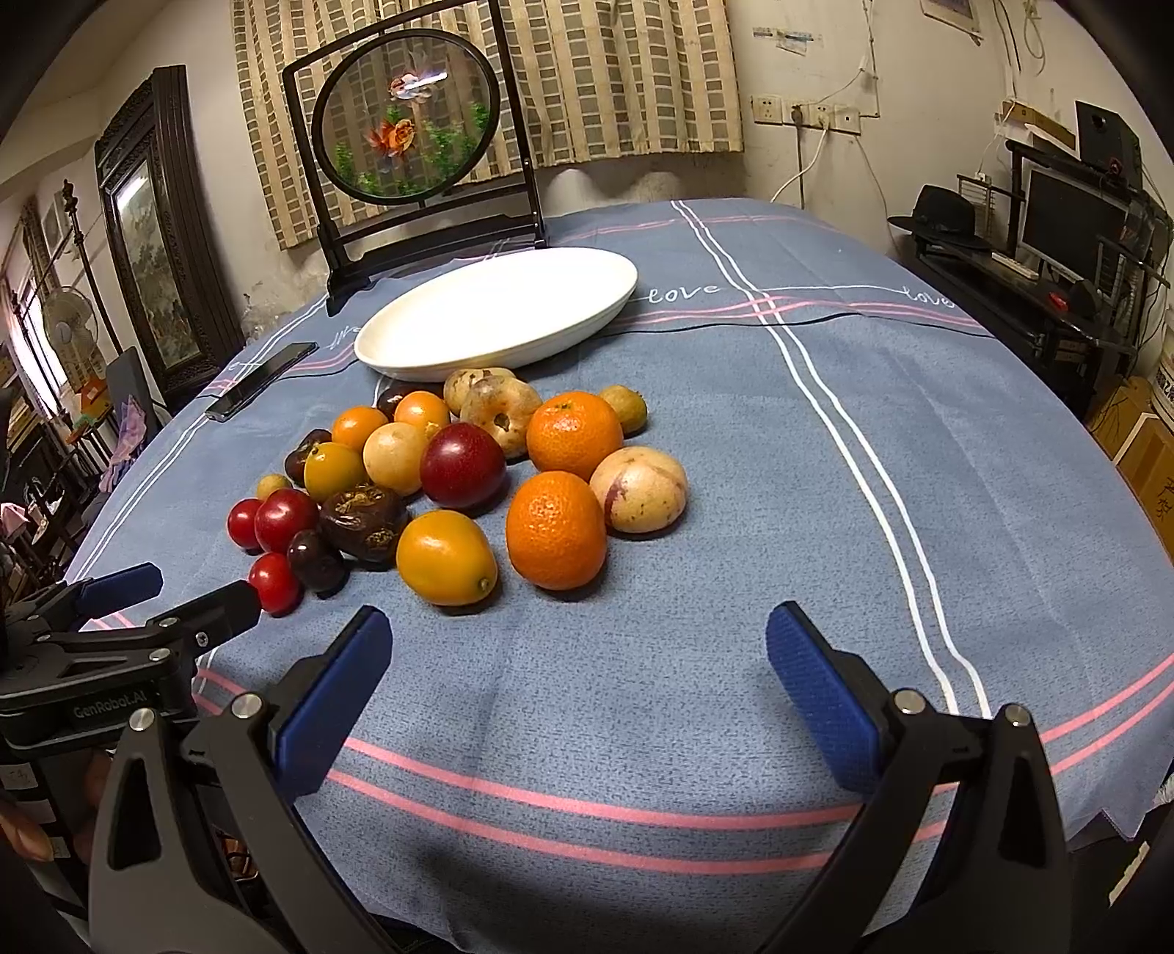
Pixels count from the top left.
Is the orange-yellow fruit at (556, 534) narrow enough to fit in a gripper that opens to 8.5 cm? yep
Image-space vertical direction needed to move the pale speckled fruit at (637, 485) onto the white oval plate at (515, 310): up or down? up
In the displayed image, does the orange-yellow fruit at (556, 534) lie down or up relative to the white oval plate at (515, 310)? down
